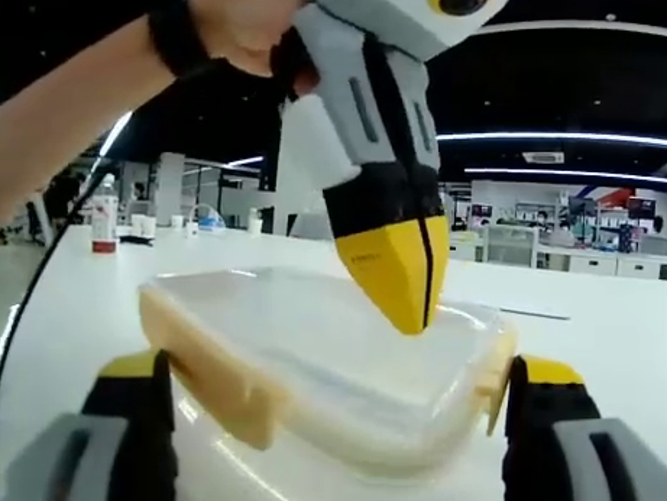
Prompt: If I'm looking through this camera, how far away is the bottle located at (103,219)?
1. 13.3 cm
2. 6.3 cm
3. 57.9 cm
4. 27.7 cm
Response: 3. 57.9 cm

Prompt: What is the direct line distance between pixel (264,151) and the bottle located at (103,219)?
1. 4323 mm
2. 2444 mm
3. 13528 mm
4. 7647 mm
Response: 1. 4323 mm

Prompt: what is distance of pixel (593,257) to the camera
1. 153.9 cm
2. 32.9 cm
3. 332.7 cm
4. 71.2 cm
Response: 1. 153.9 cm

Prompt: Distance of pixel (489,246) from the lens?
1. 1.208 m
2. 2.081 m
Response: 2. 2.081 m

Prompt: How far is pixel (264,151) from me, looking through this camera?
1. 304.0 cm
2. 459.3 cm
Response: 2. 459.3 cm

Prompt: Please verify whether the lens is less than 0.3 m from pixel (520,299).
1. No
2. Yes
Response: 1. No

